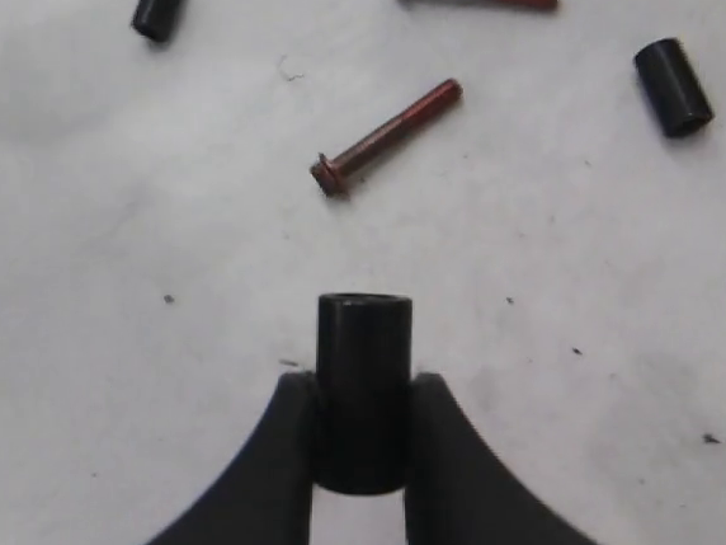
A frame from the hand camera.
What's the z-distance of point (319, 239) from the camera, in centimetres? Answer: about 27.0 centimetres
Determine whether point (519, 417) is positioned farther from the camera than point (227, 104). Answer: no
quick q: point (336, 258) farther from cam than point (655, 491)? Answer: yes
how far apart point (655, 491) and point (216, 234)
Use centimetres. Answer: about 20.2 centimetres
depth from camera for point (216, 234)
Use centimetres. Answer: about 28.4 centimetres
